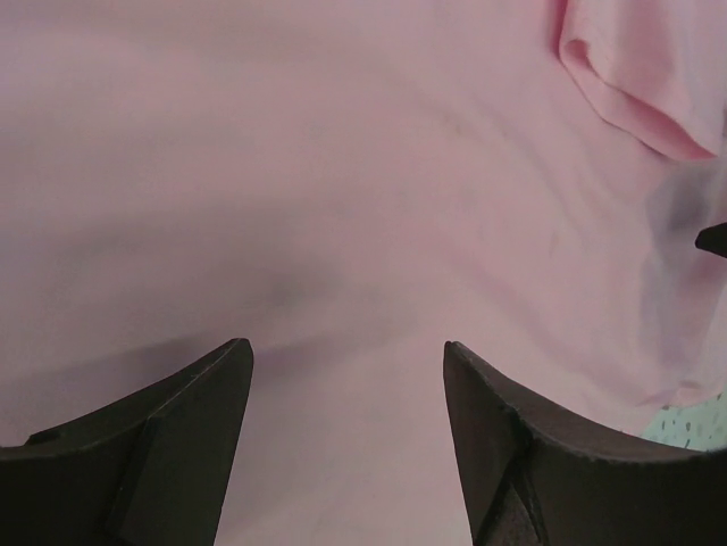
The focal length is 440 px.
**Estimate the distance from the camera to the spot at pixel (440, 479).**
~24.7 centimetres

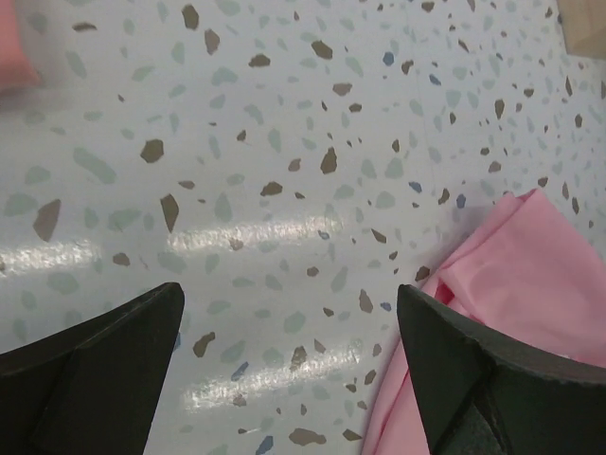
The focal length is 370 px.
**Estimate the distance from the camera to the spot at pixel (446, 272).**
~31.3 centimetres

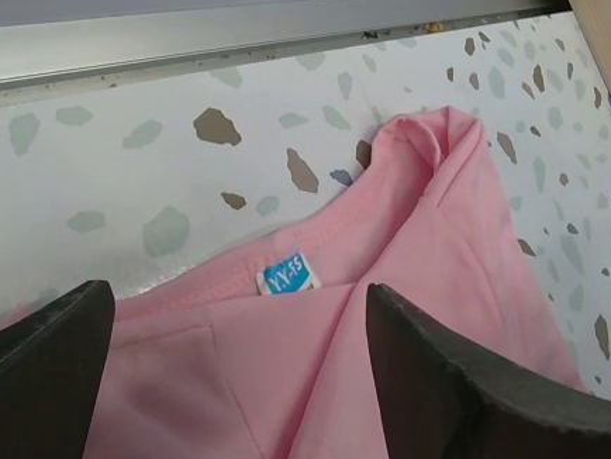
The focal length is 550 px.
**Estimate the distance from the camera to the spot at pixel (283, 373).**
~19.8 centimetres

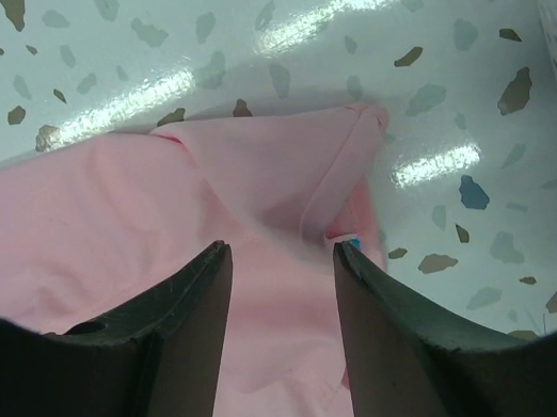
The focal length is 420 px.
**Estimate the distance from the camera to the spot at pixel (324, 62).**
~20.4 centimetres

